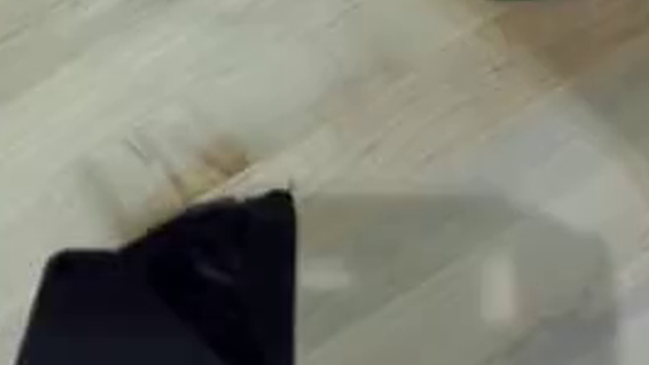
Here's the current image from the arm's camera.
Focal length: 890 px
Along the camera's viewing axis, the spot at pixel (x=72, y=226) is 43.2 centimeters out.
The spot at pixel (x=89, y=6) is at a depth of 44.4 centimeters.
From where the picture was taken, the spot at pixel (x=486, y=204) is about 43.9 centimeters away.
